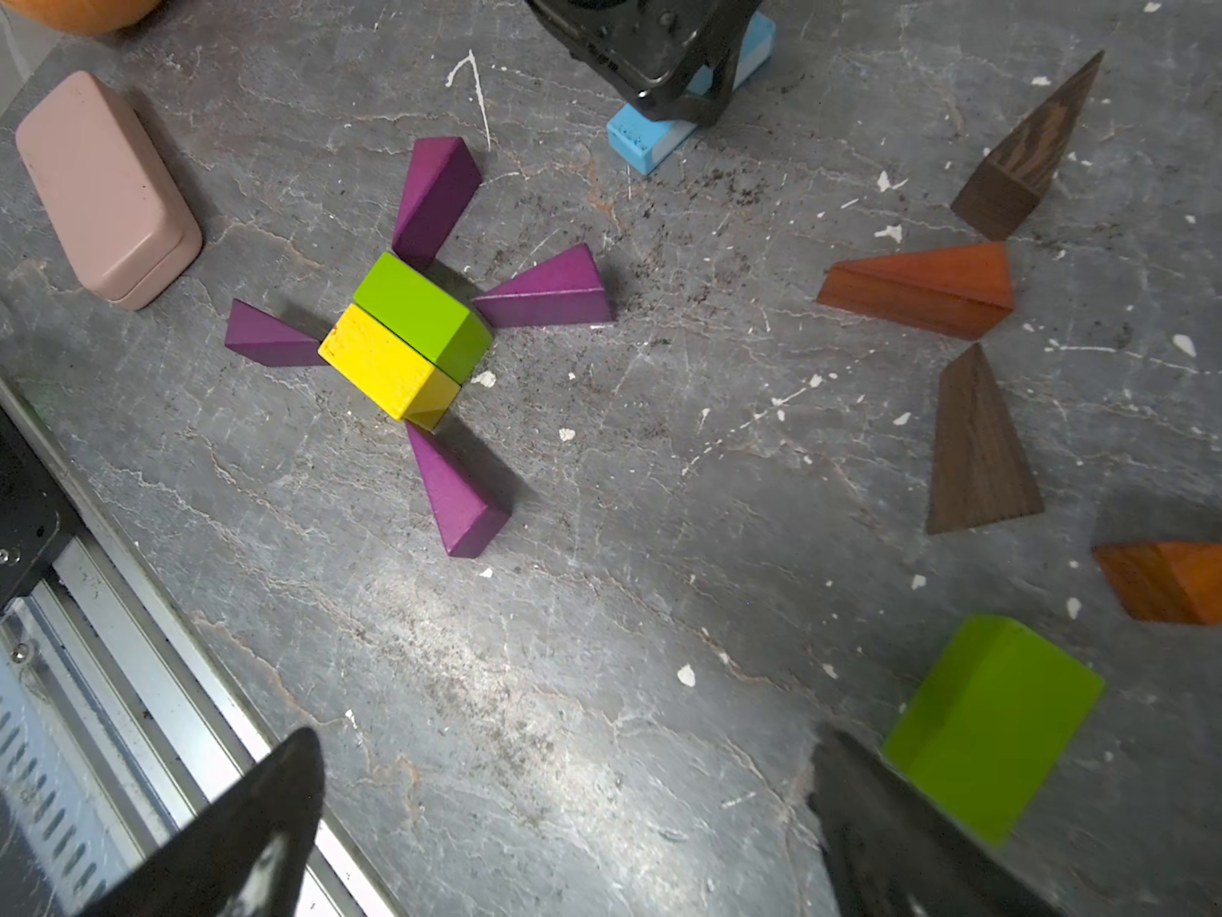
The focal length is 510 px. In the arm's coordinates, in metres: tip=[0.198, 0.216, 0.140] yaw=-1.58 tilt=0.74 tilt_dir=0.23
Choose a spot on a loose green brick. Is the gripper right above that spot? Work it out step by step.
Loose green brick: at (993, 721)
Where the gripper would land: (645, 667)
Gap right in the image ≈ 0.113 m
Gap up in the image ≈ -0.009 m
Image right, in the arm's axes = (cos(yaw), sin(yaw)) = (cos(-1.58), sin(-1.58)) = (-0.009, -1.000)
Image up, in the arm's axes = (-sin(yaw), cos(yaw)) = (1.000, -0.009)
Move = gap right × image right + gap up × image up = 0.113 × (-0.009, -1.000) + (-0.009) × (1.000, -0.009) = (-0.010, -0.113) m
Target = tip + move = (0.198, 0.216) + (-0.010, -0.113) = (0.188, 0.103) m
Distance to move = √((-0.010)² + (-0.113)²) = 0.113 m
Lined up (within 0.02 m)? 0.113 ≥ 0.02, so no
